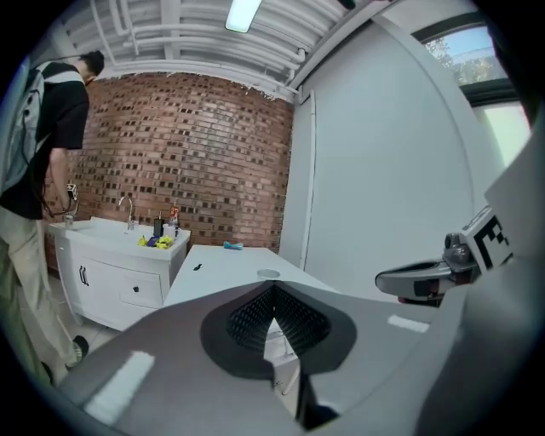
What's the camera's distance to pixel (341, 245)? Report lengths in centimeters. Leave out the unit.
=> 67
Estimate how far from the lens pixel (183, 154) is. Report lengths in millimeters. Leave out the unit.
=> 897
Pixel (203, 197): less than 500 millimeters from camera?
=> nope
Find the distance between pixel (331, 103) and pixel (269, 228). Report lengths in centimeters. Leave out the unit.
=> 124
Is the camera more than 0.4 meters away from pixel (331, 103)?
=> yep
